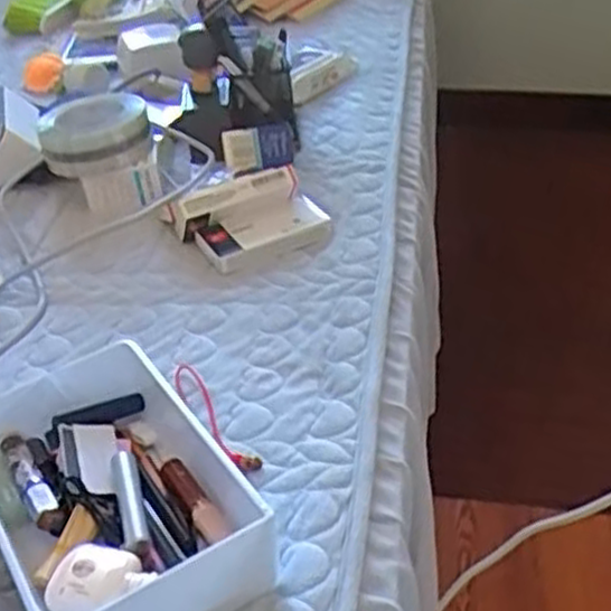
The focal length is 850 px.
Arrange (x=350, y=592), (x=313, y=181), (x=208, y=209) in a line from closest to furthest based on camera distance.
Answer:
1. (x=350, y=592)
2. (x=208, y=209)
3. (x=313, y=181)

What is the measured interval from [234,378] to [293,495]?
139 mm

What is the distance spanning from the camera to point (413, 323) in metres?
0.761

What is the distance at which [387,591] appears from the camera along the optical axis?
0.540 m

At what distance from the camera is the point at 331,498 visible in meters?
0.582

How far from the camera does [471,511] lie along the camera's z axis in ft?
3.742

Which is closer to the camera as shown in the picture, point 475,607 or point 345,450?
point 345,450

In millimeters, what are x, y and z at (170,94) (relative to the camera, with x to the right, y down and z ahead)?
(-172, -268, 1087)

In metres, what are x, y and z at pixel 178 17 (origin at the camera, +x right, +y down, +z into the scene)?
(-0.179, -0.405, 1.205)

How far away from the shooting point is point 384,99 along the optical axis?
1085 millimetres

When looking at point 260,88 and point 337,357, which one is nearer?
point 337,357

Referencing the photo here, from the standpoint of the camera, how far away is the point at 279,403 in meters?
0.675

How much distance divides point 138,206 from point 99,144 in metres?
0.078

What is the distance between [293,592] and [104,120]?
61.4 cm

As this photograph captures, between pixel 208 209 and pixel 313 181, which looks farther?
pixel 313 181

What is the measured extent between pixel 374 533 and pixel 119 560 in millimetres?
168

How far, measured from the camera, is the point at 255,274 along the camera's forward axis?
2.723 feet

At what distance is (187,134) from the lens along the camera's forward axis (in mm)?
990

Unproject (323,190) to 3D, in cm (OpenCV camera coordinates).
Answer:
(2.0, -12.5, 92.9)

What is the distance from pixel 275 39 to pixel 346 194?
208mm

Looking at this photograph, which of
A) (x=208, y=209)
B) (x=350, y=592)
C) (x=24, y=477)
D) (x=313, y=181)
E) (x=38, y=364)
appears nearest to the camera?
(x=350, y=592)

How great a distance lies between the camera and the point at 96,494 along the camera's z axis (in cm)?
58.4

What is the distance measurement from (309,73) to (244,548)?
0.794m
